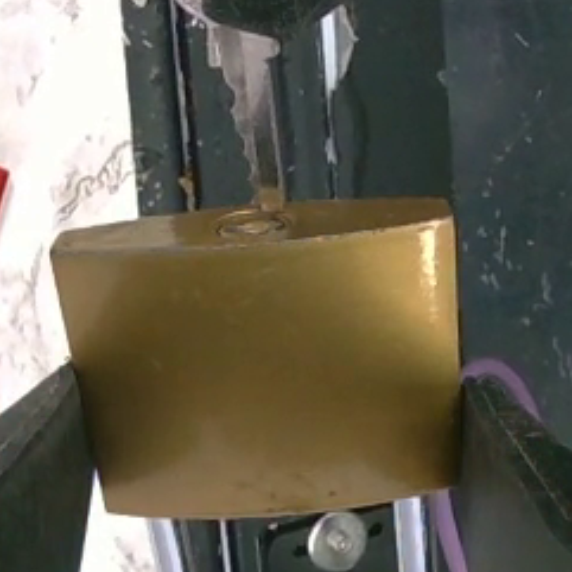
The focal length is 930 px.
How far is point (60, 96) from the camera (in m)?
0.36
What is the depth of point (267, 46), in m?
0.12
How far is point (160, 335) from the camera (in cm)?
12.9
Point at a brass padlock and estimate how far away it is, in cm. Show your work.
Location: (264, 354)
Edge pixels: (79, 377), (457, 344)
Span in pixels = √((457 - 79)² + (377 - 344)²) = 379 px
True span ≈ 5.5 cm
Depth = focal length × true span / span in pixels = 930 × 5.5 / 379 = 13.5 cm
